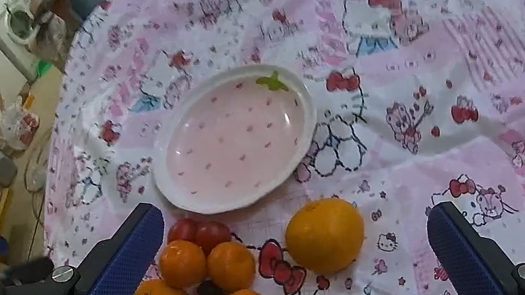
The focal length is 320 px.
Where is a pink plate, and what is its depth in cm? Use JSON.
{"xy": [232, 138], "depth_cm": 36.8}
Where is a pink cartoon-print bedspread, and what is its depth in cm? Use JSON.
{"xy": [464, 90], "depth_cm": 29.4}
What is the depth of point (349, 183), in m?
0.281
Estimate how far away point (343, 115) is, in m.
0.325
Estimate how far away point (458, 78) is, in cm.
30.2
